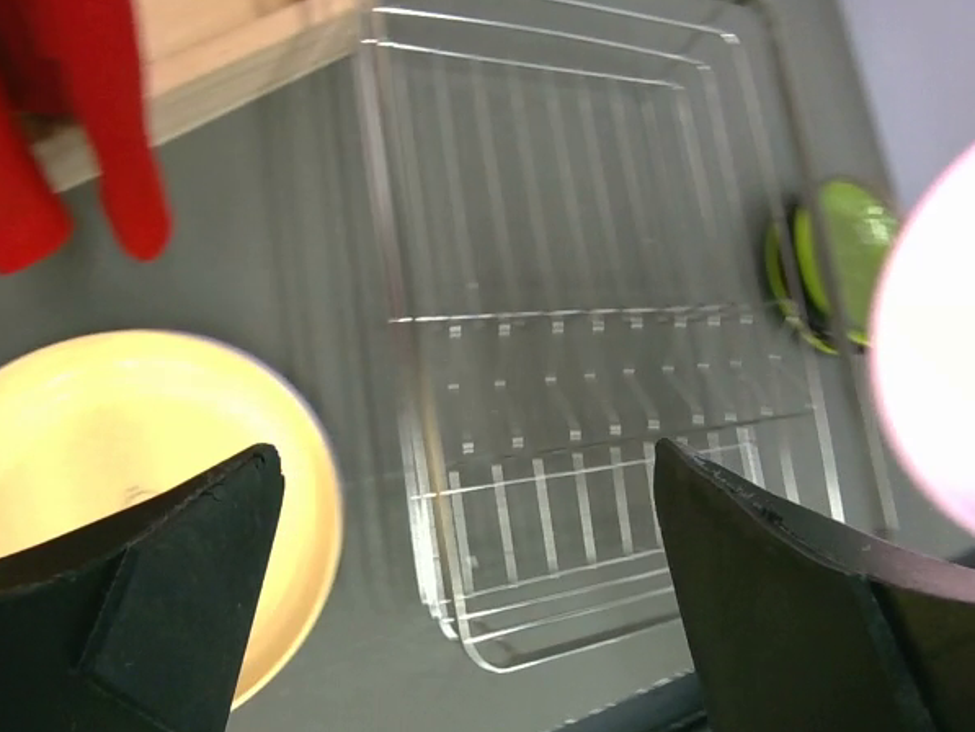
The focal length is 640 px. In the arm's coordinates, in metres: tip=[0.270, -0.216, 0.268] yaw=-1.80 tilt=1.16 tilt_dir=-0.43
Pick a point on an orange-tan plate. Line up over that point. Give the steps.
Orange-tan plate: pixel (90, 424)
Where the gripper would land: (302, 502)
Offset right in the picture: about -0.110 m
Offset up in the picture: about 0.038 m
Picture right, in the arm's axes = (cos(yaw), sin(yaw)) = (cos(-1.80), sin(-1.80)) = (-0.227, -0.974)
Picture up, in the arm's axes = (-sin(yaw), cos(yaw)) = (0.974, -0.227)
Move = offset right * picture right + offset up * picture up = -0.110 * (-0.227, -0.974) + 0.038 * (0.974, -0.227) = (0.062, 0.099) m
Goal = tip + move = (0.270, -0.216) + (0.062, 0.099) = (0.332, -0.117) m
Distance to move = sqrt(0.062^2 + 0.099^2) = 0.117 m
Lined up before moving (within 0.02 m)? 0.117 >= 0.02, so no
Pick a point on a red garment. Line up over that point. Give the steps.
Red garment: pixel (80, 64)
Where the gripper would land: (302, 502)
Offset right in the picture: about -0.098 m
Offset up in the picture: about 0.109 m
Picture right, in the arm's axes = (cos(yaw), sin(yaw)) = (cos(-1.80), sin(-1.80)) = (-0.227, -0.974)
Picture up, in the arm's axes = (-sin(yaw), cos(yaw)) = (0.974, -0.227)
Move = offset right * picture right + offset up * picture up = -0.098 * (-0.227, -0.974) + 0.109 * (0.974, -0.227) = (0.128, 0.071) m
Goal = tip + move = (0.270, -0.216) + (0.128, 0.071) = (0.398, -0.145) m
Distance to move = sqrt(0.128^2 + 0.071^2) = 0.146 m
Lined up before moving (within 0.02 m)? 0.146 >= 0.02, so no
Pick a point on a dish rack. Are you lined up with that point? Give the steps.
Dish rack: pixel (588, 160)
Where the gripper would land: (302, 502)
Offset right in the picture: about 0.212 m
Offset up in the picture: about 0.272 m
Picture right, in the arm's axes = (cos(yaw), sin(yaw)) = (cos(-1.80), sin(-1.80)) = (-0.227, -0.974)
Picture up, in the arm's axes = (-sin(yaw), cos(yaw)) = (0.974, -0.227)
Move = offset right * picture right + offset up * picture up = 0.212 * (-0.227, -0.974) + 0.272 * (0.974, -0.227) = (0.217, -0.268) m
Goal = tip + move = (0.270, -0.216) + (0.217, -0.268) = (0.487, -0.484) m
Distance to move = sqrt(0.217^2 + (-0.268)^2) = 0.345 m
Lined up (within 0.02 m)? 0.345 >= 0.02, so no
